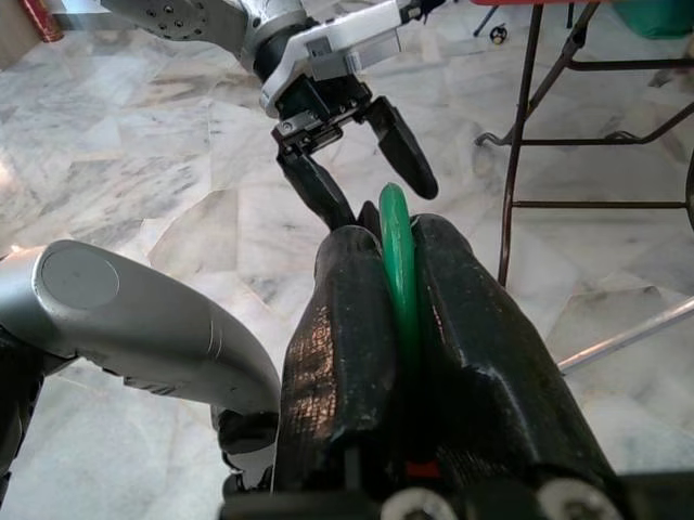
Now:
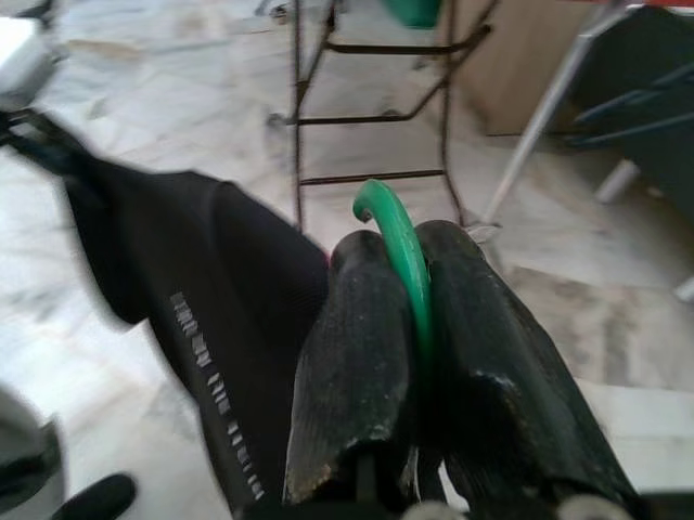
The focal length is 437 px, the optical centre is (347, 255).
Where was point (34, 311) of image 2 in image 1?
[263, 292]
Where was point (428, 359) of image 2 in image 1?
on the gripper
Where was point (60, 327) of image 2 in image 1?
[279, 311]
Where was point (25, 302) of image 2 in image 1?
[257, 284]
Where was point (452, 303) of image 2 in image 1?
on the gripper
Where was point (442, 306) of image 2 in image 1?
on the gripper
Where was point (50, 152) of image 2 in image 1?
moved
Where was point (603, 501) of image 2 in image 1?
on the gripper
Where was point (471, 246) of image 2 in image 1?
on the gripper
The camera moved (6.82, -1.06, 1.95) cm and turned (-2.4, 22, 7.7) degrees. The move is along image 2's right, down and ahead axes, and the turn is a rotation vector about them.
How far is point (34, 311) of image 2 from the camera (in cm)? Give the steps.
Match in image 1: (263, 292)
Lens distortion: small
Without the rotation = (263, 292) rotated by (2.4, -22, -7.7) degrees = (72, 303)
Parallax in x = 72 - 34 = 38 px
Pixels from centre = 72 - 347 = -275 px
Depth = (focal length · move right - pixels from centre · move ahead) / parallax = (437 · 6.82 - (-275) · 1.95) / 38 = (2980.34 - (-536.25)) / 38 = 3516.59 / 38 = 92.5 cm
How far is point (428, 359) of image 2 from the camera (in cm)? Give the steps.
Match in image 1: it moves with the camera, so can't triangulate
Depth ≈ 6.3 cm
